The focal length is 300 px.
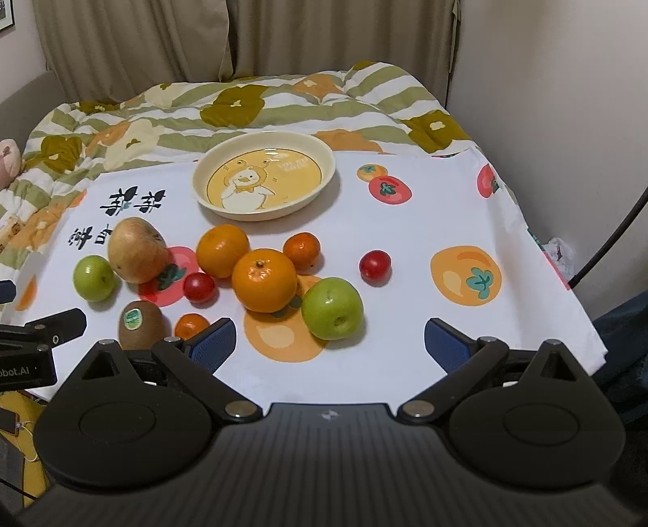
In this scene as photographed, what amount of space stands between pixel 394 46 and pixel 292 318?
140.4 centimetres

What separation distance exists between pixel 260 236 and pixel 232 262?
0.230 feet

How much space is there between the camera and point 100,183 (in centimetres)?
43.4

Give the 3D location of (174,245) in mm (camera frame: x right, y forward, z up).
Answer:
(-187, 335, 4)

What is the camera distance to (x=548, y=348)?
0.07 meters

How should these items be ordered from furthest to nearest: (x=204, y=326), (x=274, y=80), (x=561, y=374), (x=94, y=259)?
1. (x=274, y=80)
2. (x=94, y=259)
3. (x=204, y=326)
4. (x=561, y=374)

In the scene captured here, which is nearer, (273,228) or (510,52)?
(273,228)

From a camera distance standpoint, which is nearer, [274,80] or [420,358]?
[420,358]

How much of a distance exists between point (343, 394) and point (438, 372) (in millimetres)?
87

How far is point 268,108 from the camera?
34.61 inches

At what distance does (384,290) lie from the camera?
0.30 m

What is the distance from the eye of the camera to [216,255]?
27.7 cm

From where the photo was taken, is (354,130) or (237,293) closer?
(237,293)

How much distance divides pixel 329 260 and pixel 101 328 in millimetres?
272

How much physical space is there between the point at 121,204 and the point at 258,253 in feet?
0.98

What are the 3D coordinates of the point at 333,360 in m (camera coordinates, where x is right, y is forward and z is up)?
(0.005, 0.251, -0.097)

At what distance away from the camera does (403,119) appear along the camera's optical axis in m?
0.93

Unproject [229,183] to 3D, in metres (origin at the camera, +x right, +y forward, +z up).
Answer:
(-0.139, 0.402, 0.092)

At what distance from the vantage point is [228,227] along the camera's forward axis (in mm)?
294

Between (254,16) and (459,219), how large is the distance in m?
1.25

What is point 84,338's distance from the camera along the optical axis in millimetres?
245

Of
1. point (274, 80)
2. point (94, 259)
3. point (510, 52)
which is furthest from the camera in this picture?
point (274, 80)

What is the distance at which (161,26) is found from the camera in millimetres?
949
